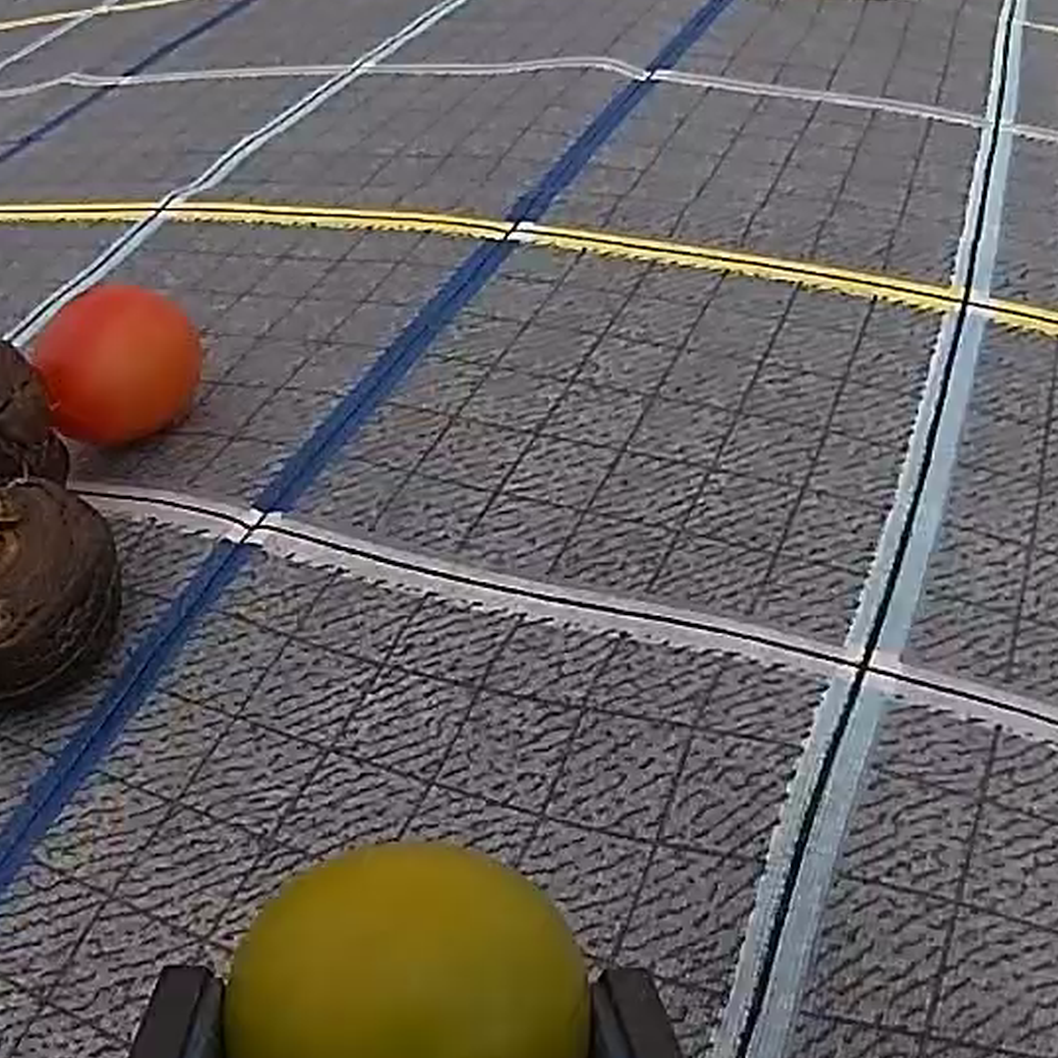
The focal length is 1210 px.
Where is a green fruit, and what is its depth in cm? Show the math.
Position in the image: (411, 994)
Endpoints: (225, 1017), (587, 1017)
Size in the image = 587 − 225 = 362 px
Actual size ≈ 3.4 cm
Distance from the camera = focal length × actual size / size in the image = 1210 × 3.4 / 362 = 11.4 cm
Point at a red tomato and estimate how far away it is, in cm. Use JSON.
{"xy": [117, 354], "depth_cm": 21.5}
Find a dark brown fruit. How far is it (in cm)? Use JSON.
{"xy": [8, 594], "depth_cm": 17.6}
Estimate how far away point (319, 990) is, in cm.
10.6
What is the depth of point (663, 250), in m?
0.25
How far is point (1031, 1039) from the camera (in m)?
0.12
